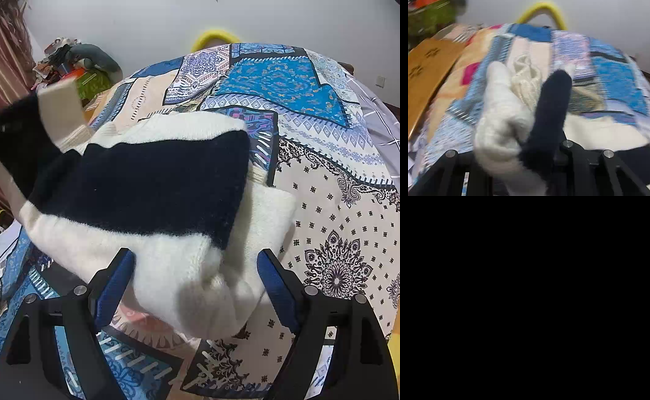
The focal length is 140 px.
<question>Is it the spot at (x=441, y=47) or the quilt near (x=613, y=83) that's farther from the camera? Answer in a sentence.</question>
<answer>Of the spot at (x=441, y=47) and the quilt near (x=613, y=83), the one sitting further away is the spot at (x=441, y=47).</answer>
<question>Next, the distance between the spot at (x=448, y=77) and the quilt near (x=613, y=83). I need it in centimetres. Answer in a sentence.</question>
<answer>Between the spot at (x=448, y=77) and the quilt near (x=613, y=83), the distance is 61.5cm.</answer>
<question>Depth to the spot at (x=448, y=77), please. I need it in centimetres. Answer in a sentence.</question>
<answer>The camera is separated from the spot at (x=448, y=77) by 43.1cm.</answer>
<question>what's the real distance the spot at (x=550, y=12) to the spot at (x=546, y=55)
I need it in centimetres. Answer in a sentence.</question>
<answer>A straight line from the spot at (x=550, y=12) to the spot at (x=546, y=55) would be 92.4cm long.</answer>
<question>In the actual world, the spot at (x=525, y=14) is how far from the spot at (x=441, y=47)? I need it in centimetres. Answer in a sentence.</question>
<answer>The vector from the spot at (x=525, y=14) to the spot at (x=441, y=47) has a length of 94.3cm.</answer>
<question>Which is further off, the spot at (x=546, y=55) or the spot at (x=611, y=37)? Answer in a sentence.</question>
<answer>Between the spot at (x=611, y=37) and the spot at (x=546, y=55), the one that lies farther from the camera is the spot at (x=611, y=37).</answer>
